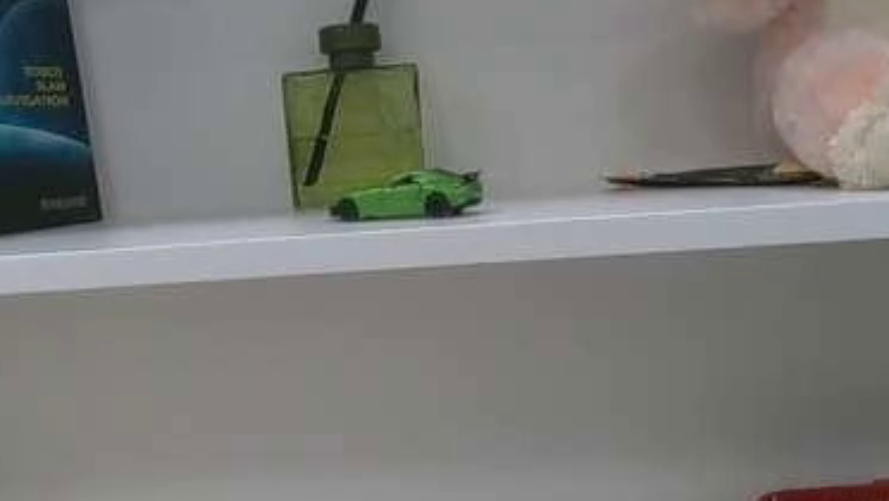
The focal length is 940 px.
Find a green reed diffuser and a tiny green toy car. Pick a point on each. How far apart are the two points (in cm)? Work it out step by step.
Green reed diffuser: at (351, 110), depth ≈ 61.4 cm
Tiny green toy car: at (432, 194), depth ≈ 47.3 cm
Offset across the image ≈ 8.8 cm
Depth offset = 61.4 - 47.3 = 14.1 cm
Straight-line distance = √(offset across the image² + depth offset²) = √(8.8² + 14.1²) = 16.6 cm
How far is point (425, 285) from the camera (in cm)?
67.4
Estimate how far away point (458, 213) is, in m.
0.491
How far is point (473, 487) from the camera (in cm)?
70.2
